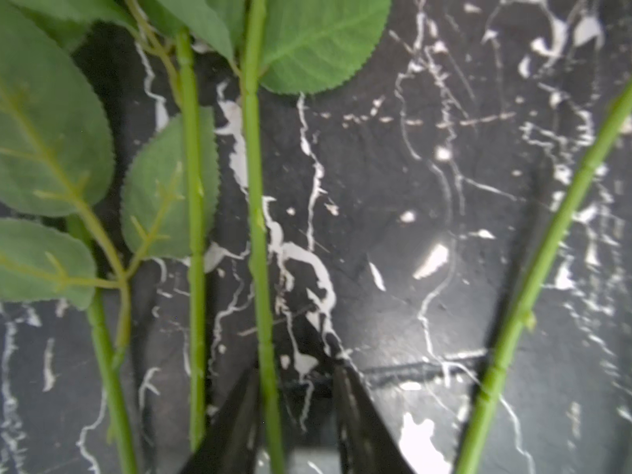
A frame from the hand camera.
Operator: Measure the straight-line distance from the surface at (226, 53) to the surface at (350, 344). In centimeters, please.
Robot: Straight line: 9.8 centimeters.
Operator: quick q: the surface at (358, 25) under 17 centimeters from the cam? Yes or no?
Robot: yes
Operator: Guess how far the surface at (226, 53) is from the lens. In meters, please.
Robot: 0.077 meters, roughly.
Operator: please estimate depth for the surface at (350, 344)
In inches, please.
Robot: Roughly 3.8 inches.
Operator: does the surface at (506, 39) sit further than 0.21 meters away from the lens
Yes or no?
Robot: no
